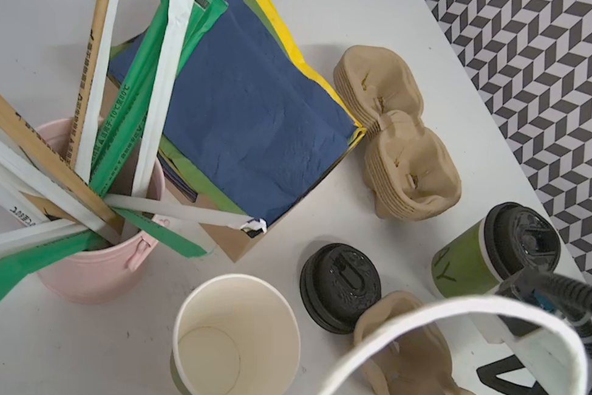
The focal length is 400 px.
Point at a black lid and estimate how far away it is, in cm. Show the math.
Position in the image: (339, 285)
Endpoints: (311, 317), (364, 254)
Apparent span = √((364 - 311)² + (317 - 254)²) = 82 px
Actual span ≈ 8.7 cm
Depth = focal length × actual span / apparent span = 400 × 8.7 / 82 = 42.4 cm
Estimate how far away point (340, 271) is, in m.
0.425
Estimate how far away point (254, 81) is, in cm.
37.7
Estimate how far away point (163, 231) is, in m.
0.231
